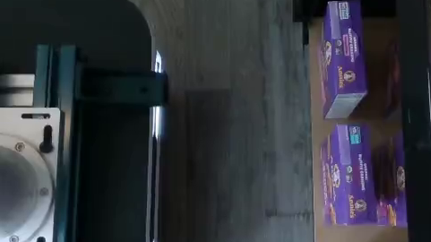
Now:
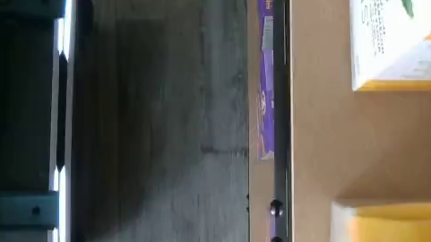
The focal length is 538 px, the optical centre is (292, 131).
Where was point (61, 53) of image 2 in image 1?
[153, 135]
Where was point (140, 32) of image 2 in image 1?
[207, 101]
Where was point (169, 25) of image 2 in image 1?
[234, 94]
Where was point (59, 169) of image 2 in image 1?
out of view
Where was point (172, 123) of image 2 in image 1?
[237, 187]
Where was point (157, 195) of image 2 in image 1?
out of view
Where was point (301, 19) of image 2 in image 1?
out of view
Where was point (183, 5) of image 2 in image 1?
[247, 75]
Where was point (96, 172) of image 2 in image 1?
[166, 236]
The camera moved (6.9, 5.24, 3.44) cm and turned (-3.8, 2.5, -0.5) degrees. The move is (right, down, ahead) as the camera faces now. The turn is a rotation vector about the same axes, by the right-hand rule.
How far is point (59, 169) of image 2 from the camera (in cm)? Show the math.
In image 1: out of view, so can't triangulate
Depth by eye ≈ 65.0 cm
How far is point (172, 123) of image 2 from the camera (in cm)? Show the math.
In image 1: (237, 187)
Lens distortion: small
With the camera's turn undone = (237, 187) rotated by (3.8, -2.5, 0.5) degrees = (213, 151)
Parallax in x = 213 - 172 = 41 px
Pixels from centre = 213 - 292 = -79 px
Depth = (focal length × move right - pixels from centre × move ahead) / parallax = (538 × 6.9 - (-79) × 3.44) / 41 = (3712.2 - (-271.76)) / 41 = 3983.96 / 41 = 97.2 cm
